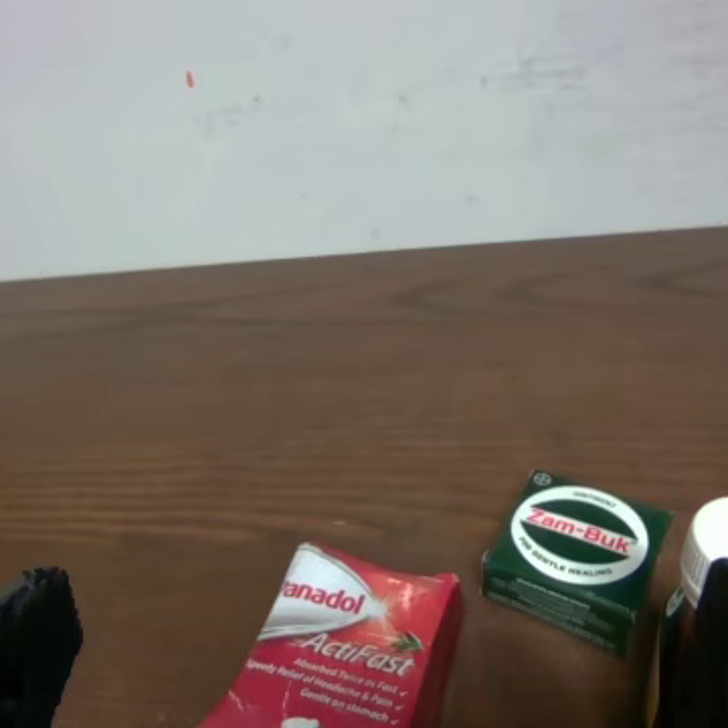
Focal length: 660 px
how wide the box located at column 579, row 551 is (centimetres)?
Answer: About 6.2 cm
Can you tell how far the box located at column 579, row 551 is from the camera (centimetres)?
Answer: About 26.9 cm
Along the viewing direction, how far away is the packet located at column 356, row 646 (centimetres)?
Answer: About 23.2 cm
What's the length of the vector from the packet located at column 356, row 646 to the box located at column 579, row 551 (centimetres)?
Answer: About 10.1 cm
